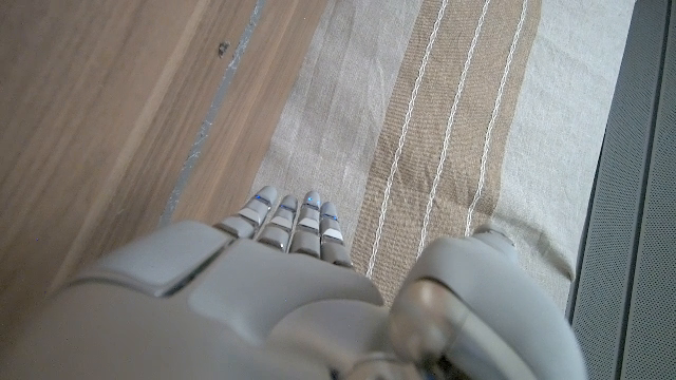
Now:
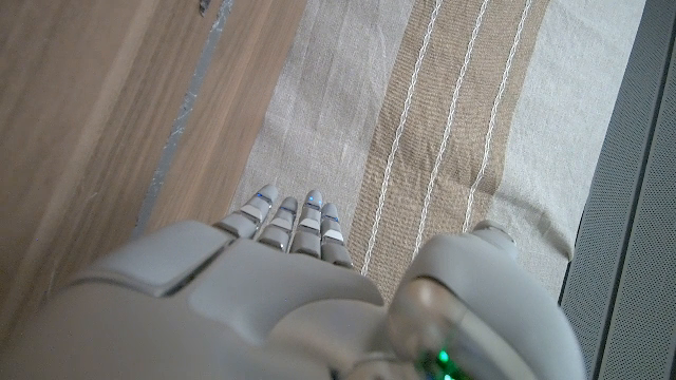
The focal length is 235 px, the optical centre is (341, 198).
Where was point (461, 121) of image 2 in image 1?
[456, 145]
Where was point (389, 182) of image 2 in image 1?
[388, 202]
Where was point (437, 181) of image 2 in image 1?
[436, 201]
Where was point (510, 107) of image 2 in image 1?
[504, 131]
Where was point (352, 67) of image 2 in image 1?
[353, 95]
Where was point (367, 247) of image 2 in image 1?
[367, 266]
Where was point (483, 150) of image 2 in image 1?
[479, 172]
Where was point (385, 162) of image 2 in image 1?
[384, 183]
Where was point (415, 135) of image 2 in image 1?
[413, 158]
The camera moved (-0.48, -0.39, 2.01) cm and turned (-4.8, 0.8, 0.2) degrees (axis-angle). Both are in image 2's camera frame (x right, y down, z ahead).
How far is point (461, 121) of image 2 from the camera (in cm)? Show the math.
In image 1: (456, 145)
Lens distortion: small
Without the rotation = (456, 145) rotated by (4.8, -0.8, -0.2) degrees = (454, 124)
Shift in x = 454 - 461 = -7 px, too small to triangulate
Depth by eye ~ 55.1 cm
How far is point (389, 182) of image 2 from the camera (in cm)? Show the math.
In image 1: (388, 202)
Lens distortion: small
Without the rotation = (388, 202) rotated by (4.8, -0.8, -0.2) degrees = (385, 182)
Shift in x = 385 - 389 = -4 px, too small to triangulate
Depth by eye ~ 53.5 cm
